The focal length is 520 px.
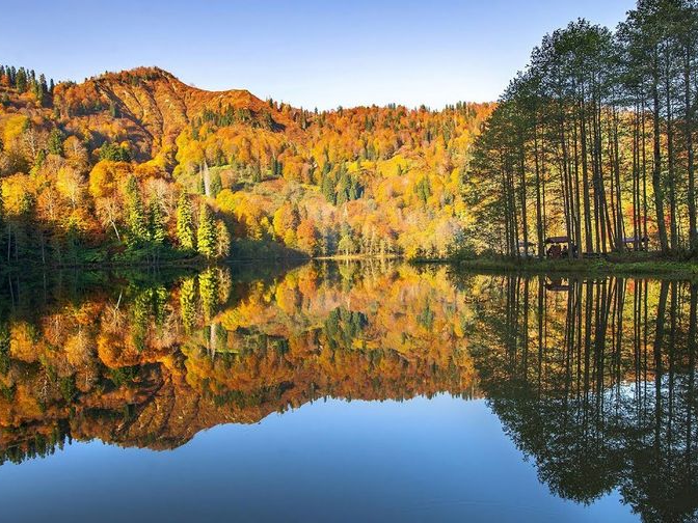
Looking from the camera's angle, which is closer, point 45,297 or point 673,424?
point 673,424

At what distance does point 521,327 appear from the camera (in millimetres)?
13487

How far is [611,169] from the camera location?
35.1m

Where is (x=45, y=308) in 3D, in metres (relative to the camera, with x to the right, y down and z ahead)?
(-13.02, 2.03, 22.95)

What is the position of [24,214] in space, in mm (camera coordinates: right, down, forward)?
(-43443, -6325, 71749)

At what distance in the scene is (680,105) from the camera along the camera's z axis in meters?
27.4

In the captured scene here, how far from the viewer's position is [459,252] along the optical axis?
56673mm

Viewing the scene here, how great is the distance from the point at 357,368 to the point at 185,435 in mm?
4216

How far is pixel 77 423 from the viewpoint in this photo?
764cm

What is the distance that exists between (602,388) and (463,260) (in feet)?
152

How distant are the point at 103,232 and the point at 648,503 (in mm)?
85279

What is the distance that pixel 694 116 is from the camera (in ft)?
88.6

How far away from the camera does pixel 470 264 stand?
4708 centimetres

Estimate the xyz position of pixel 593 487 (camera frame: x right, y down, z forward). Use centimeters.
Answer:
(231, 213, 488)

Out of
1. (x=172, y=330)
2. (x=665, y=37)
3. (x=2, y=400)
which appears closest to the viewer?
(x=2, y=400)

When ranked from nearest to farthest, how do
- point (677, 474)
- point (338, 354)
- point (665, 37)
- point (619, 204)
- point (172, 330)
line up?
point (677, 474) < point (338, 354) < point (172, 330) < point (665, 37) < point (619, 204)

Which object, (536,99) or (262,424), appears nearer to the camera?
(262,424)

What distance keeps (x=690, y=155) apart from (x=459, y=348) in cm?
2230

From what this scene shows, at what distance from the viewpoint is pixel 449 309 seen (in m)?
18.8

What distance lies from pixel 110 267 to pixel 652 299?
7321 centimetres

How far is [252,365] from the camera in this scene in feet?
36.3

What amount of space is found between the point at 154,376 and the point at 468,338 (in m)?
7.16

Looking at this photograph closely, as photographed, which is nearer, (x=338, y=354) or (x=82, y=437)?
(x=82, y=437)
